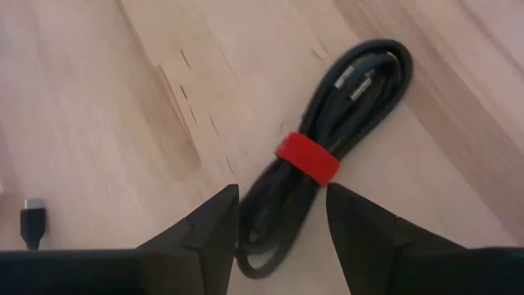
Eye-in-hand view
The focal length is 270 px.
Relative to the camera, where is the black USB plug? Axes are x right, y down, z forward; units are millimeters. (-142, 45, 165)
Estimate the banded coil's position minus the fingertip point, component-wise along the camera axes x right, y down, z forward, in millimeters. (20, -6, 9)
